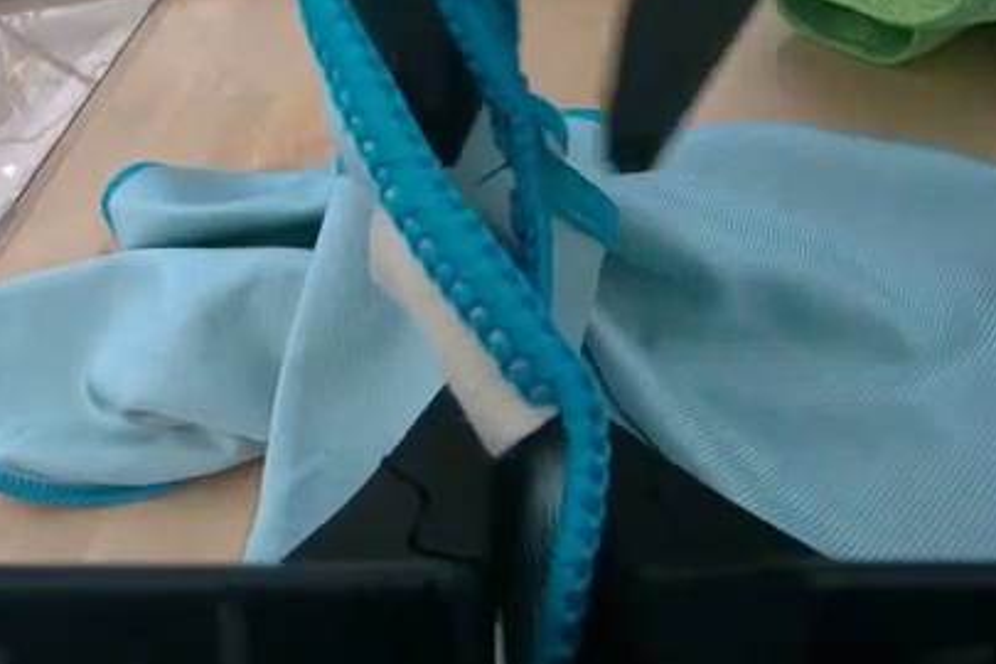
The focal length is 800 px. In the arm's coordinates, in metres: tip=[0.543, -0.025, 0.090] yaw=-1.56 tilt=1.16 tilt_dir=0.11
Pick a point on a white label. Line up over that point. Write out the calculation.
White label: pixel (473, 347)
Where the gripper would land: (502, 403)
Gap right in the picture ≈ 0.001 m
Gap up in the picture ≈ -0.016 m (measured in the arm's xy plane; from this camera angle, the point appears above the landing spot)
Picture right, in the arm's axes = (cos(yaw), sin(yaw)) = (cos(-1.56), sin(-1.56)) = (0.011, -1.000)
Picture up, in the arm's axes = (-sin(yaw), cos(yaw)) = (1.000, 0.011)
Move = gap right × picture right + gap up × picture up = 0.001 × (0.011, -1.000) + (-0.016) × (1.000, 0.011) = (-0.016, -0.001) m
New position = tip + move = (0.543, -0.025) + (-0.016, -0.001) = (0.527, -0.026) m
Distance to move = √((-0.016)² + (-0.001)²) = 0.016 m
Already lined up (within 0.02 m)? 0.016 < 0.02, so yes
